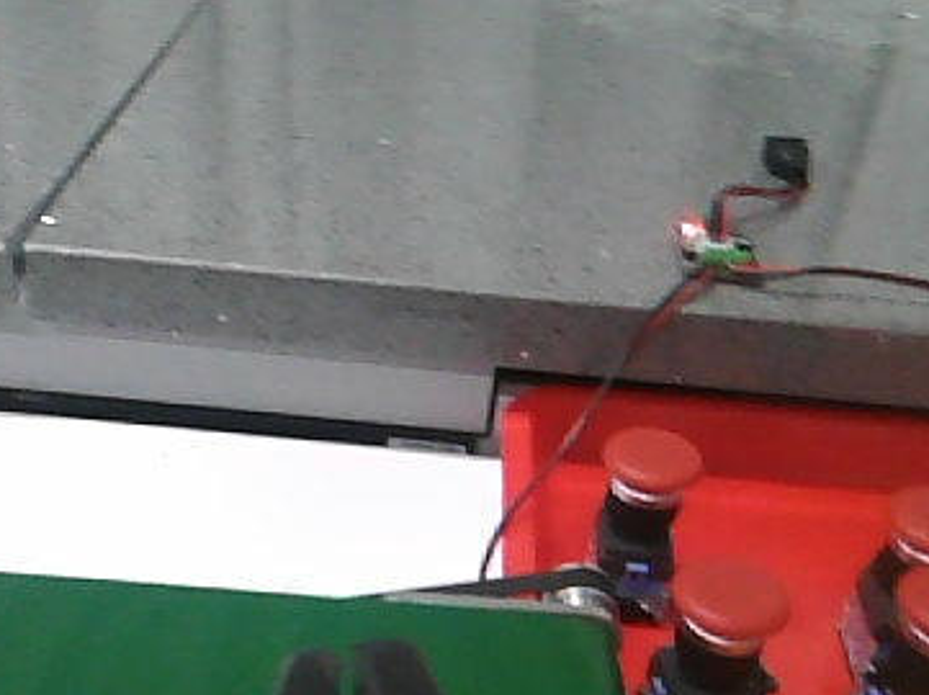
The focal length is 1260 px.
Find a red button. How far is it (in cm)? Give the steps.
Location: (654, 462)
Edges: (606, 462), (701, 462)
Apparent span = 701 - 606 = 95 px
Real span ≈ 3.6 cm
Depth = focal length × real span / apparent span = 1260 × 3.6 / 95 = 47.7 cm
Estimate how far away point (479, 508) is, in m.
0.578
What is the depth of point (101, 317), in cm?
57.9
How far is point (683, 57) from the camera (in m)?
0.845
